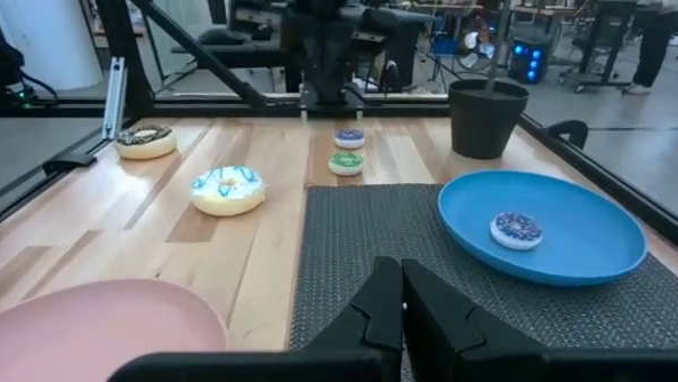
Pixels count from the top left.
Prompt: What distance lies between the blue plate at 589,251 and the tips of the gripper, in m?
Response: The gap is 0.344 metres.

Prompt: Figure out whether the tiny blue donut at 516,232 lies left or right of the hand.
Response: Should be right.

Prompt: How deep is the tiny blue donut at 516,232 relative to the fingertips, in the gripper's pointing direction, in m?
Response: It's 0.249 metres.

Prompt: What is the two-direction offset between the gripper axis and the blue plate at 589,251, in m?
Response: Move 0.218 metres right and 0.115 metres down.

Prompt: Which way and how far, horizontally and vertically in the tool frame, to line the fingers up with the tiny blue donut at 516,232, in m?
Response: Move 0.144 metres right and 0.098 metres down.

